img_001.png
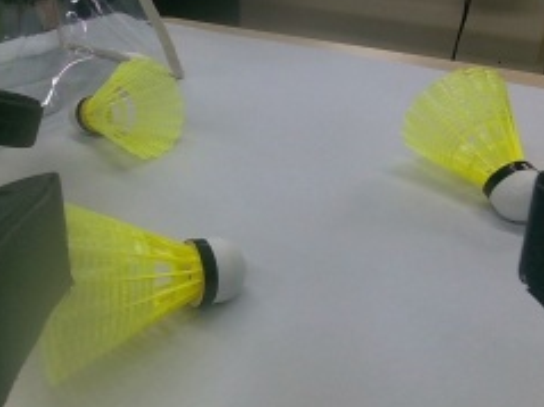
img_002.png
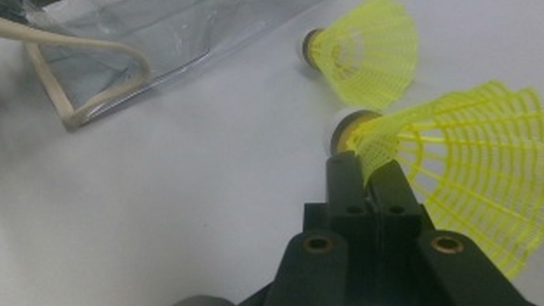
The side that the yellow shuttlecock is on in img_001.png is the left.
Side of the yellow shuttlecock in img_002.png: right.
